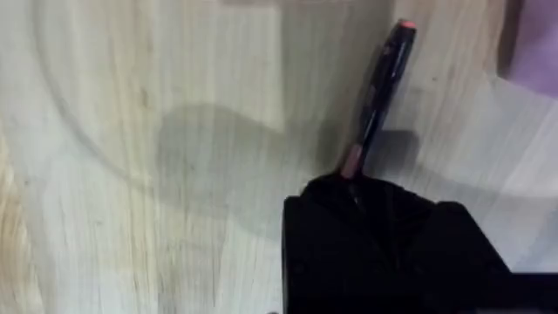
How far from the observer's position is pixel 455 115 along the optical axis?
0.191m

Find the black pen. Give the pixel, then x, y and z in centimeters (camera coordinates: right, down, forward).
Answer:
[376, 99], at (6.0, -3.6, 19.2)

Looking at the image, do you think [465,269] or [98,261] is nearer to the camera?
[465,269]

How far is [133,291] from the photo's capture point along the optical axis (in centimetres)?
25.3

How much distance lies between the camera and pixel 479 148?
0.661 feet

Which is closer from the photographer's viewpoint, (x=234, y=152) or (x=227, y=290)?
(x=234, y=152)

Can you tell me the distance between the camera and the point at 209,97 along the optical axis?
0.182m

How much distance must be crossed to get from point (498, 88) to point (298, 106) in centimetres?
11.6

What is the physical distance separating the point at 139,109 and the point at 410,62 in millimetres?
156

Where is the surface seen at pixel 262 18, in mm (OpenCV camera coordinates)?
(-7, -73, 164)

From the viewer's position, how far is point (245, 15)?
0.534ft

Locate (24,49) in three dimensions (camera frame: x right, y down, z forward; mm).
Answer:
(-133, -59, 168)

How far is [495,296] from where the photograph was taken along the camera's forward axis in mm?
102

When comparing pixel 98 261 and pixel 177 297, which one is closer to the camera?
pixel 98 261

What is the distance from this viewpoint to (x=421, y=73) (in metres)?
0.179

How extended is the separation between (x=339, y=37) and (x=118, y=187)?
6.50 inches

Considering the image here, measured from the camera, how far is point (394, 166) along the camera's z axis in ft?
0.675

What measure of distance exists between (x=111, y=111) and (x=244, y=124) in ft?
0.255
